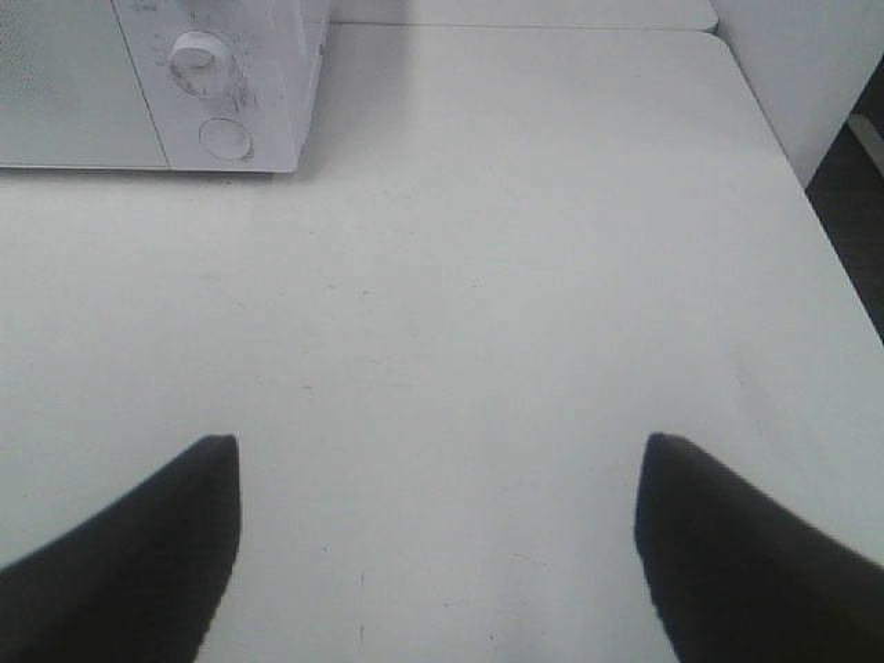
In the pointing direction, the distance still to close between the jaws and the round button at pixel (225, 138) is 39.7 centimeters.
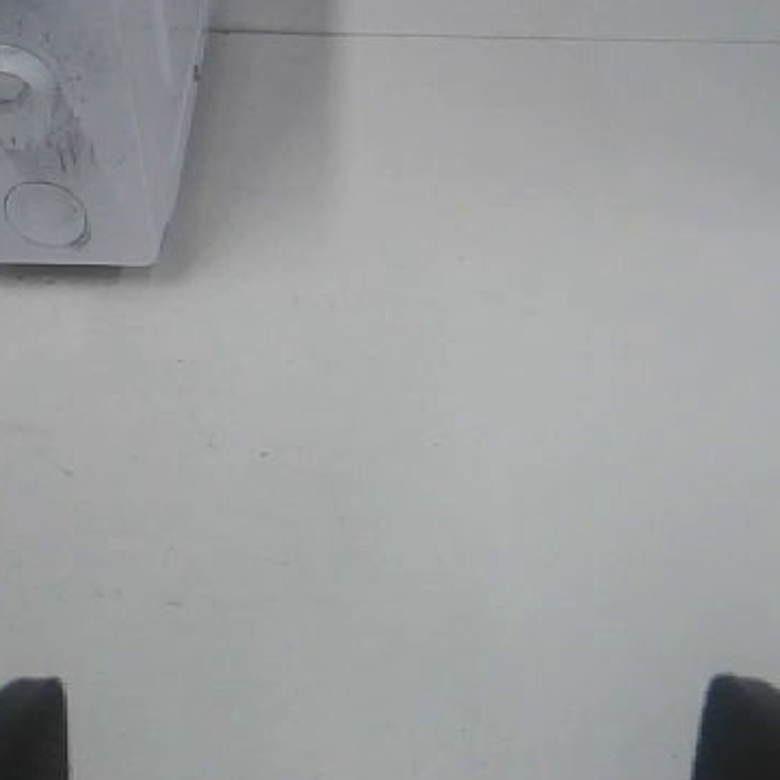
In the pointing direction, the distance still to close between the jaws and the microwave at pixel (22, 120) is 35.5 centimeters.
